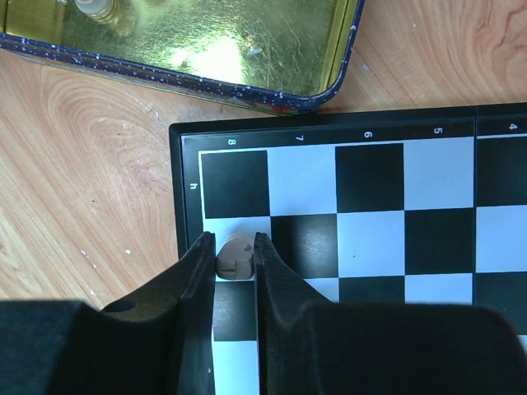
**Question:** How far must you still advance to be level with the board near (419, 206)?
**Answer:** Approx. 2.2cm.

**Question:** Relative to where the hand is now, is the board near (419, 206) left or right?
**Answer:** Confirmed: right.

**Question:** am I lined up on the tin near (254, 53) to within 2.4cm
(Y/N)
**Answer:** N

